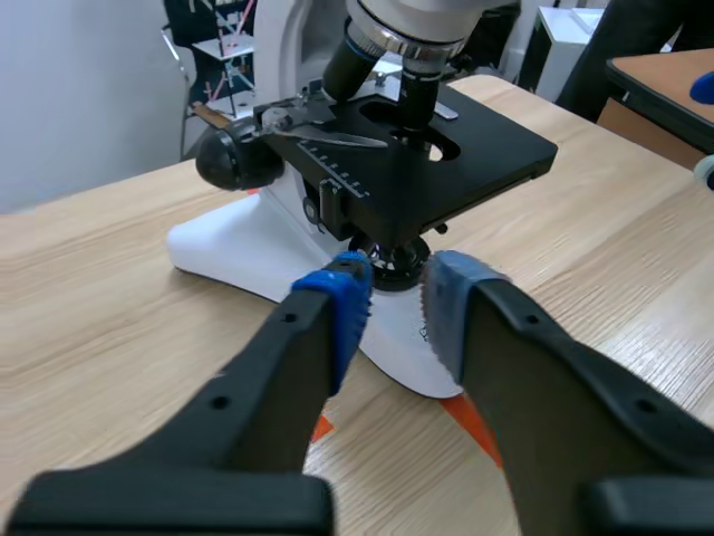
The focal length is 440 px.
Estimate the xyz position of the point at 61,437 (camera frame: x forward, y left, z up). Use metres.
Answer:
(0.309, 0.213, -0.115)

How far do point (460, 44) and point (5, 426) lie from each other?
1.283 feet

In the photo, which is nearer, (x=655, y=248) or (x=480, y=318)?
(x=480, y=318)

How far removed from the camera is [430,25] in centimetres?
19.9

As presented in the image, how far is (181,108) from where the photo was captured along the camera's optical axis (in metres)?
1.395

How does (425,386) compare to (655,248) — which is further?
(655,248)

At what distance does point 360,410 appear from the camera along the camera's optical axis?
339mm

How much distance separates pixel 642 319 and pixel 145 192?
1.800 ft

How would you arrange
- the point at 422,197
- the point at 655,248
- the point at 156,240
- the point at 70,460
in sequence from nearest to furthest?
1. the point at 422,197
2. the point at 70,460
3. the point at 156,240
4. the point at 655,248

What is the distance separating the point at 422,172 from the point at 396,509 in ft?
0.721

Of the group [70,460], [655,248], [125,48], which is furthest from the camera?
[125,48]

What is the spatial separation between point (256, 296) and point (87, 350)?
0.144 metres

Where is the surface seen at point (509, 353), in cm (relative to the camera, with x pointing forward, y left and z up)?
(10.5, -3.5, -1.8)

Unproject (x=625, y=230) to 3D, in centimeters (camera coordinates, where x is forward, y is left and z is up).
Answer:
(51.9, -31.5, 5.4)

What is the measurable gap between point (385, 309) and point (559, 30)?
1.922m

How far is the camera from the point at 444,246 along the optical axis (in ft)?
1.562

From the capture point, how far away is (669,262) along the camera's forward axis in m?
0.483

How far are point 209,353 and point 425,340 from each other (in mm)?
180

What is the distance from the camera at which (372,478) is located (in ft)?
1.001

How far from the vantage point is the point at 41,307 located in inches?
15.22

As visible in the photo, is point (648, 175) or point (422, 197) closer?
point (422, 197)

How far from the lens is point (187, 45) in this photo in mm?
1164

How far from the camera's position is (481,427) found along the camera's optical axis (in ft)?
1.103
